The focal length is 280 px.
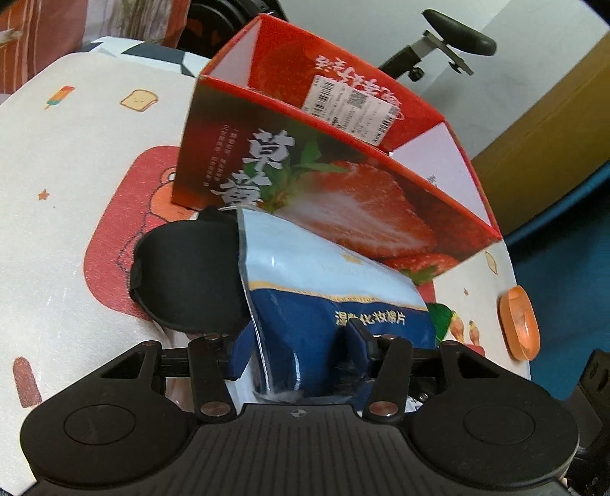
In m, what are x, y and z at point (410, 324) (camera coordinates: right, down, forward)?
(0.076, 0.046, 0.184)

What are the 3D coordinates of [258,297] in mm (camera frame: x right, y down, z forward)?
(-23, 21, 152)

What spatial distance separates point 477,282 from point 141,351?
497 mm

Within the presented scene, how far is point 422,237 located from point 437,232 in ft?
0.05

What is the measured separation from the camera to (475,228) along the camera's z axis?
232 mm

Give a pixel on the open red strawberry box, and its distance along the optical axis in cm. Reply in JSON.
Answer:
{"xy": [343, 160], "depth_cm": 18.6}

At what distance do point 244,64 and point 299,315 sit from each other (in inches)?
10.98

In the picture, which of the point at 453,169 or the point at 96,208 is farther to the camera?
the point at 453,169

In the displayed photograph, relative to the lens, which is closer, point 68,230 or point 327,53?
point 68,230

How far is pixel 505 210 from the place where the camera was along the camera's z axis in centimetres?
71.1

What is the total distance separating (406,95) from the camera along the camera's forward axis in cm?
33.6

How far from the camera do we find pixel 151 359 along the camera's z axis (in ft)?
0.26

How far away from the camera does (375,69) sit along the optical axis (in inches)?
12.18

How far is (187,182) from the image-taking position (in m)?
0.21

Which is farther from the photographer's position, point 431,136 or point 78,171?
point 431,136

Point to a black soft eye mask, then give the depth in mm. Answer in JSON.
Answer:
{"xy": [187, 271], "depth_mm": 176}

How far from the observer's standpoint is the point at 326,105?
1.184 feet

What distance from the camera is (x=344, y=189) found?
20.9 cm

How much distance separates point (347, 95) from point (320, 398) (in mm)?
368

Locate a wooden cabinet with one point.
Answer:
(553,145)
